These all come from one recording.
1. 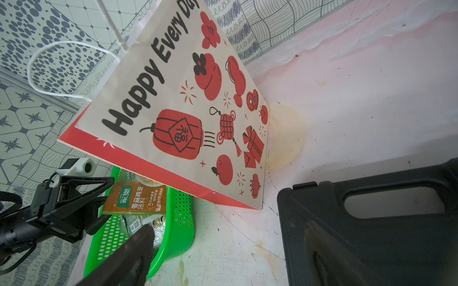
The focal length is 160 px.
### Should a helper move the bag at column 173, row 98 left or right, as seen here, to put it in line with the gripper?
right

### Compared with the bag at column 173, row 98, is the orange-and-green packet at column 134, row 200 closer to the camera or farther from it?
farther

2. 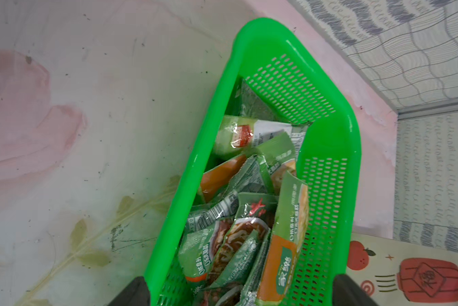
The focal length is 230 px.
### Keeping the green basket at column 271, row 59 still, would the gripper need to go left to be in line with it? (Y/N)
N

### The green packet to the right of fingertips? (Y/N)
Y

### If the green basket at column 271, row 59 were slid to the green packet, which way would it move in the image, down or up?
down

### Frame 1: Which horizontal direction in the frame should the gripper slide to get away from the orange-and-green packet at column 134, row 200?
right

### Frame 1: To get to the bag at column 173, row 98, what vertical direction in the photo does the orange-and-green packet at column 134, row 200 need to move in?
up

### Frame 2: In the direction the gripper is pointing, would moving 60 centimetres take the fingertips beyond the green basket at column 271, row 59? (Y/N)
Y

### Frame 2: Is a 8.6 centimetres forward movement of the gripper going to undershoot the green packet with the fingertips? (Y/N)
Y

